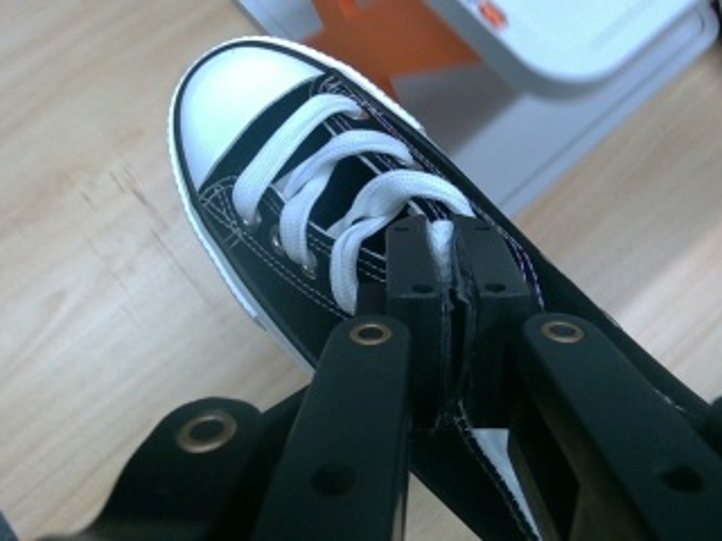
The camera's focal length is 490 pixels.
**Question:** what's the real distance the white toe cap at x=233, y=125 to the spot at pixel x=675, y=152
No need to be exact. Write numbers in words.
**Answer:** twenty-nine centimetres

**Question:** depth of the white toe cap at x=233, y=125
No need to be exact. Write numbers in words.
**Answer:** seventeen centimetres

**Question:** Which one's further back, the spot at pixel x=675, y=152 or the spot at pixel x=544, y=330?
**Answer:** the spot at pixel x=675, y=152

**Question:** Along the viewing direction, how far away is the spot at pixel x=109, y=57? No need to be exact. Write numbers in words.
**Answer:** thirty-four centimetres

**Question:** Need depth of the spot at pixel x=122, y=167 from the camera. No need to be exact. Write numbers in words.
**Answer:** thirty-two centimetres

